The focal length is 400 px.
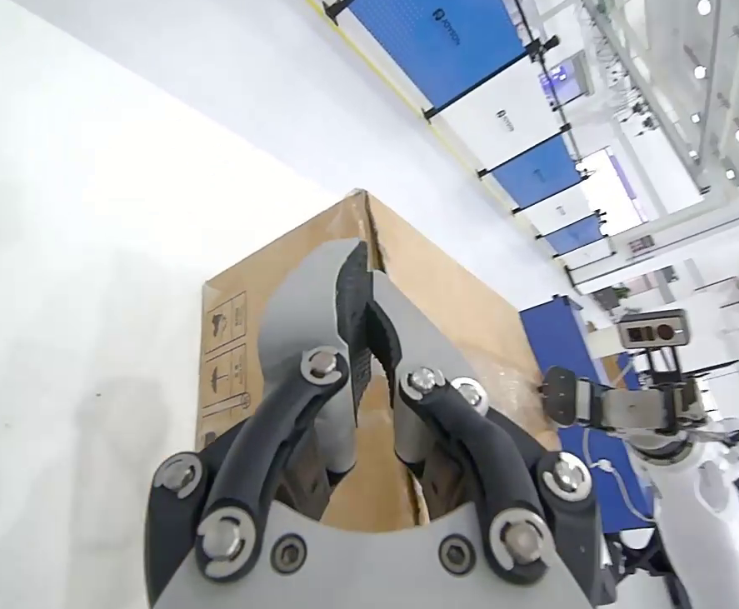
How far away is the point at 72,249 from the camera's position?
0.24 m

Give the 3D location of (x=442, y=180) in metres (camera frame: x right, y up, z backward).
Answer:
(0.658, 1.110, -3.508)

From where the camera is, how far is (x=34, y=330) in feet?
0.70

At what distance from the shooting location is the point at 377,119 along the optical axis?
8.982ft

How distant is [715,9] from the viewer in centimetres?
386.3

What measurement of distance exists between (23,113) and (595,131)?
6.89 m

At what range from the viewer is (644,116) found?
545.2 centimetres

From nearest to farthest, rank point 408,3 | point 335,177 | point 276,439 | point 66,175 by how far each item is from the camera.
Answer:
point 276,439 → point 66,175 → point 335,177 → point 408,3

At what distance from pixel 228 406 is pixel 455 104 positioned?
13.665ft

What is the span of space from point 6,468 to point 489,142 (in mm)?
4844

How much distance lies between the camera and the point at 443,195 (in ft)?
10.96

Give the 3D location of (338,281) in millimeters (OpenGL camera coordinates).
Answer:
(-9, 7, -112)

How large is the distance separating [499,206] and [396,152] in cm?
264.4

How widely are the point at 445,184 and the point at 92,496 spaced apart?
3.58 m

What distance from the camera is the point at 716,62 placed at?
426.3 centimetres

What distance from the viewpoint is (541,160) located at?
4.67 meters

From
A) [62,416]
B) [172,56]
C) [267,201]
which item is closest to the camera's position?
[62,416]

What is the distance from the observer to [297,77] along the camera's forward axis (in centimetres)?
199.7

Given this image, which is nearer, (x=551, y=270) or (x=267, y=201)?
(x=267, y=201)

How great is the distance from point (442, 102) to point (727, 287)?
5.43 m

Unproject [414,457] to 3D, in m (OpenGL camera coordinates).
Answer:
(0.010, -0.035, -0.093)

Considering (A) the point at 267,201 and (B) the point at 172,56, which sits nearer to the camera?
(A) the point at 267,201

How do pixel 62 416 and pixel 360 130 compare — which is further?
pixel 360 130
